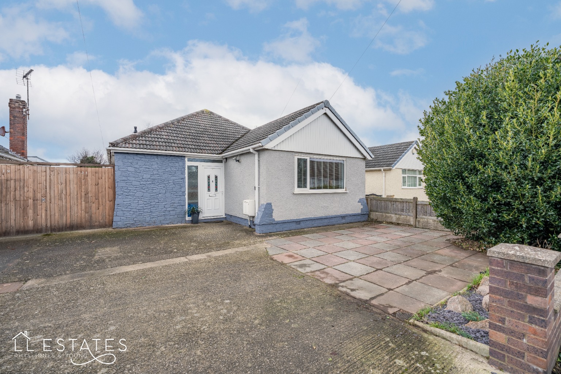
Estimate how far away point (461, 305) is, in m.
3.117
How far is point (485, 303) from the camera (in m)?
3.104
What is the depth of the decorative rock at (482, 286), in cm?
359.2
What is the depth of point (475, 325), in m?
2.703
